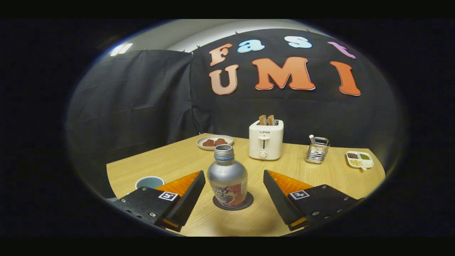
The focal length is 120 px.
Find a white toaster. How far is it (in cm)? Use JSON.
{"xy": [266, 134], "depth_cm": 37.6}
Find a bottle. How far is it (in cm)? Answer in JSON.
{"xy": [226, 173], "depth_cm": 16.5}
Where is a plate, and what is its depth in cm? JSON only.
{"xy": [214, 137], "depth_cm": 67.6}
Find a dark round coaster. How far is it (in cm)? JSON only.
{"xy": [250, 198], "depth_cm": 22.7}
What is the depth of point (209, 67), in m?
0.721
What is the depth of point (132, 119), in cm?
54.3
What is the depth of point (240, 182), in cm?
17.2
